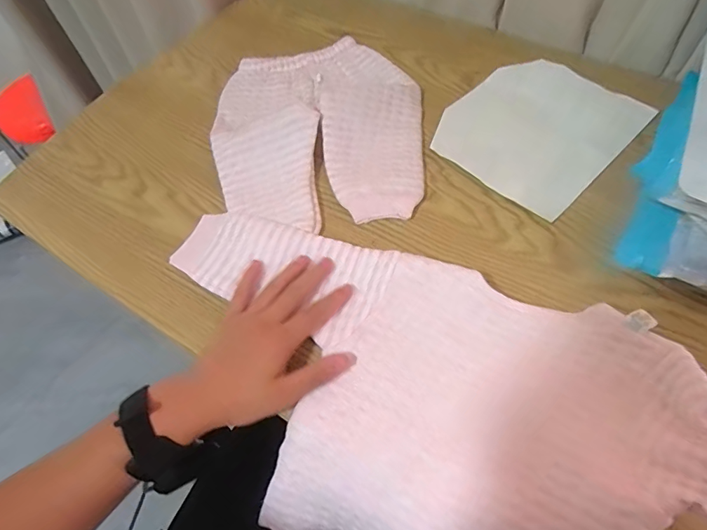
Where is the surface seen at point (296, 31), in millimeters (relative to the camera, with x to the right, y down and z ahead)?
(-91, -371, 704)

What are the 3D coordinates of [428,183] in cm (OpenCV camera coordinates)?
(8.2, -9.0, 48.8)

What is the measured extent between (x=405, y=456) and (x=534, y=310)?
16.2 cm

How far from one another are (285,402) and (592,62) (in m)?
0.605

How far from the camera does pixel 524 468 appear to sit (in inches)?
12.43

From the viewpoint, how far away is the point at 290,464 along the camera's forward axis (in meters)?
0.358

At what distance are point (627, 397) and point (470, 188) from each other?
0.257 metres

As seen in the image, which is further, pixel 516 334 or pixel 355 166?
pixel 355 166

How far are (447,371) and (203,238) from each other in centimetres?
27.3

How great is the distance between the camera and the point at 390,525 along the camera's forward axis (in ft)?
1.082

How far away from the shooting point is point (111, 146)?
0.540 metres

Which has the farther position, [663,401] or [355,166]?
[355,166]

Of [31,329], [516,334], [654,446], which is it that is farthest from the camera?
[31,329]

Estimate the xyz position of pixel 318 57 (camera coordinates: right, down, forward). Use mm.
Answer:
(-47, -282, 601)

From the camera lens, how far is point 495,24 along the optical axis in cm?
65.6

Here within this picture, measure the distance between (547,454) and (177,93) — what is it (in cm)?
59.9

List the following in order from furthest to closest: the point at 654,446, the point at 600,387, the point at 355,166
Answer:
the point at 355,166 → the point at 600,387 → the point at 654,446

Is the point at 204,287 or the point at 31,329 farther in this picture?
the point at 31,329

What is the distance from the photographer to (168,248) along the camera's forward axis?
18.28 inches

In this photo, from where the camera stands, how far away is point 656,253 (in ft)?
1.247

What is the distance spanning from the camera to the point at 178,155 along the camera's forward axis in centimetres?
55.1

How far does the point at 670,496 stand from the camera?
27.1 cm

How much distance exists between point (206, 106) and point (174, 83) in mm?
58
